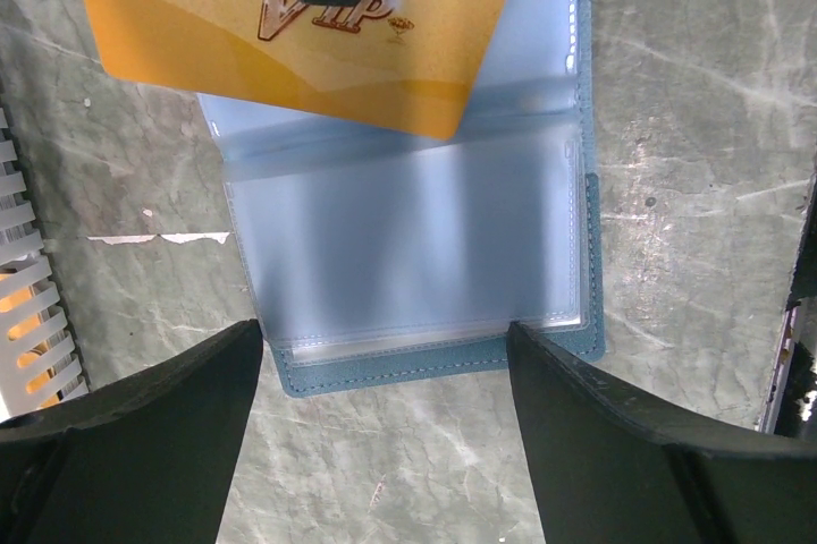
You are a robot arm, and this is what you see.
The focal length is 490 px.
Does the claw lie to the left of the card holder located at x=419, y=238 here? Answer in JSON.
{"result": true}
Relative to where the yellow-gold card located at x=372, y=62 is in the frame, is the card holder located at x=419, y=238 up or down? Answer in JSON.
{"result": "down"}
After the gripper moves 40 mm in its pointing direction, are the fingertips short of the point level with the card holder located at x=419, y=238? Answer in JSON.
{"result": false}
